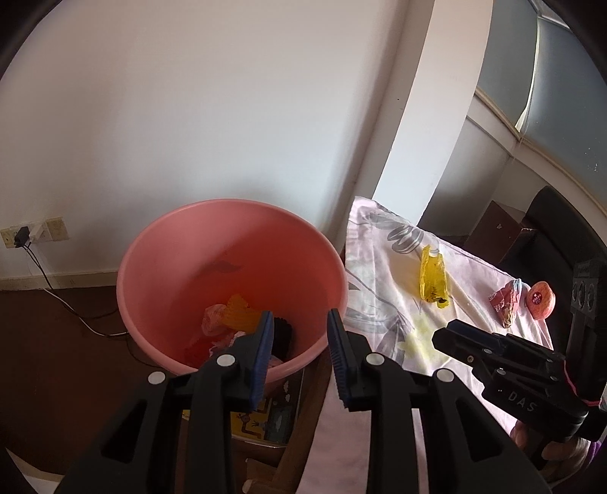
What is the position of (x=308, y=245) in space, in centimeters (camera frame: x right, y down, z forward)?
(0.7, -1.5, 27.6)

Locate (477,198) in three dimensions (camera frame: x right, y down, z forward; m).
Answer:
(1.192, -0.407, 1.229)

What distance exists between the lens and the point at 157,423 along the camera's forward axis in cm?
4.6

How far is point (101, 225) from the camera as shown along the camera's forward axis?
52.5cm

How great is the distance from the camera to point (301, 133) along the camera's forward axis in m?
0.572

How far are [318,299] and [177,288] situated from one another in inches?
7.57

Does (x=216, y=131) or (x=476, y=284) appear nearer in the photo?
(x=476, y=284)

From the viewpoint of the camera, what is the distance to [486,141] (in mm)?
891

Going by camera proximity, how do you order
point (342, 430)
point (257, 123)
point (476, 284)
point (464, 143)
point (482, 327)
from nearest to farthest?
1. point (342, 430)
2. point (482, 327)
3. point (476, 284)
4. point (257, 123)
5. point (464, 143)

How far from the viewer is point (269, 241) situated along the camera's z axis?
31.3 cm

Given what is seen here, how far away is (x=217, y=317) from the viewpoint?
34.5 centimetres

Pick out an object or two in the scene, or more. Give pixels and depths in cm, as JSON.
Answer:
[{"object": "round pink plastic basin", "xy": [152, 266], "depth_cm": 22.7}]

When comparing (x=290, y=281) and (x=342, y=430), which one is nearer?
(x=342, y=430)

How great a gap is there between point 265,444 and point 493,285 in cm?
49.5

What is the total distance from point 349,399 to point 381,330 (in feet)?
0.575

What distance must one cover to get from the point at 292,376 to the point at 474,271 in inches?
15.12

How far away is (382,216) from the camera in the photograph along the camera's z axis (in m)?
0.388

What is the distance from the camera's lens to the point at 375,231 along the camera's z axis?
364mm
